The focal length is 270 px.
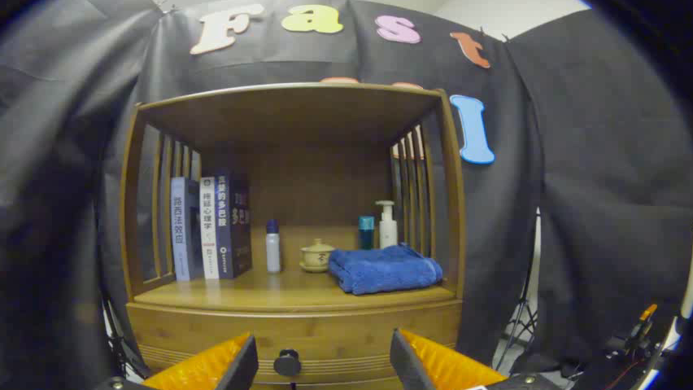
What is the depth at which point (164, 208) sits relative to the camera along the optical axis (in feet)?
1.545

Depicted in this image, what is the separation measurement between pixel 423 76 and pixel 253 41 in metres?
0.646

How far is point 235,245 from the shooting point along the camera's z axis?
0.558 meters

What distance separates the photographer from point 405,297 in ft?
1.260

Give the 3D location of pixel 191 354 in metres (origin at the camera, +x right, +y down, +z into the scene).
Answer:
(-0.242, 0.277, 0.290)

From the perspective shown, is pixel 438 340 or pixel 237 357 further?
pixel 438 340

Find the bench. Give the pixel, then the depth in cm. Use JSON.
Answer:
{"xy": [286, 291], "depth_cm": 43.1}

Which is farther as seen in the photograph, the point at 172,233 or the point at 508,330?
the point at 508,330

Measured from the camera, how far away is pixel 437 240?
54.1 centimetres

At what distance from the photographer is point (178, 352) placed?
0.286 m

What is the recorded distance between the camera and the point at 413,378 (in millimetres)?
86

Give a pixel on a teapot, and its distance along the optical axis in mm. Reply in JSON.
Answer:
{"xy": [316, 255], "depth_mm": 590}

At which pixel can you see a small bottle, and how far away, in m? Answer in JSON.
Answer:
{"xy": [274, 246], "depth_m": 0.599}

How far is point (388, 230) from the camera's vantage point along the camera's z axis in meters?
0.651

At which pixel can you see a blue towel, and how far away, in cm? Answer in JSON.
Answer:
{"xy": [386, 269], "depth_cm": 41.8}

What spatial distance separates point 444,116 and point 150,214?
803 millimetres

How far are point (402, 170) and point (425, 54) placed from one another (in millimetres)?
690

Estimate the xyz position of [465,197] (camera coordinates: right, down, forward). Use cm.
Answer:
(41.0, -0.4, 85.8)

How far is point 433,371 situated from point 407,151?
23.54 inches

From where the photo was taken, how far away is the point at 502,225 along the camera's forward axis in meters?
0.868

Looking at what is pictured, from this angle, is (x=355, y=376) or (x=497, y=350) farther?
(x=497, y=350)

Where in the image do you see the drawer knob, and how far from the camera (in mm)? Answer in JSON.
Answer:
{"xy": [287, 363], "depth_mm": 284}
